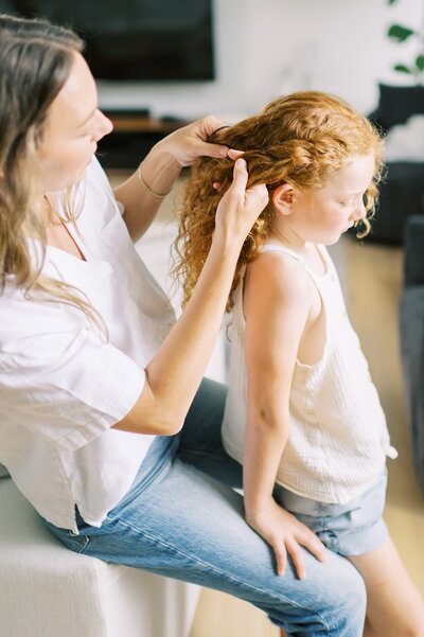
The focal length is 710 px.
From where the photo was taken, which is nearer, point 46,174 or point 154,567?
point 46,174

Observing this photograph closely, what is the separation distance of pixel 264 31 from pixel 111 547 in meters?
4.23

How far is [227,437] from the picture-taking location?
1191 millimetres

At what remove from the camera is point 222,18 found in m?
4.60

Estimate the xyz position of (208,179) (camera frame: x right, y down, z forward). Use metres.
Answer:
(-0.01, -0.20, 1.05)

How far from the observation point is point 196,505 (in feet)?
3.40

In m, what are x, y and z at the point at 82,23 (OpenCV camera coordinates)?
(-0.86, -1.95, 4.73)

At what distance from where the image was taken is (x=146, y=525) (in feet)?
3.26

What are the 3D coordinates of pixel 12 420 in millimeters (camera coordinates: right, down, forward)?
(-254, 129, 910)

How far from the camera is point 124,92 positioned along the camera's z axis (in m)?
4.95

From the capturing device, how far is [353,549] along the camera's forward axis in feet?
3.56

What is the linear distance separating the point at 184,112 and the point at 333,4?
46.7 inches

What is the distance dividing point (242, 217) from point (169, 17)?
13.7 ft

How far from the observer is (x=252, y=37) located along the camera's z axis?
15.2 feet

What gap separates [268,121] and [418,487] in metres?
1.22

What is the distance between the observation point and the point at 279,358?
3.19 ft

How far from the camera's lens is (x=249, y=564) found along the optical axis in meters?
1.00

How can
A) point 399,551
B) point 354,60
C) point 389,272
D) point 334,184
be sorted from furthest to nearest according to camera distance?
1. point 354,60
2. point 389,272
3. point 399,551
4. point 334,184

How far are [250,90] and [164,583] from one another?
13.3 feet

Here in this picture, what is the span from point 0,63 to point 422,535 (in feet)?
4.71

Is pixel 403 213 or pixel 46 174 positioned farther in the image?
pixel 403 213

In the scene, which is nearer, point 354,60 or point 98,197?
point 98,197

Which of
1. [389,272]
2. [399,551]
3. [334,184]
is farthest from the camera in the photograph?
[389,272]
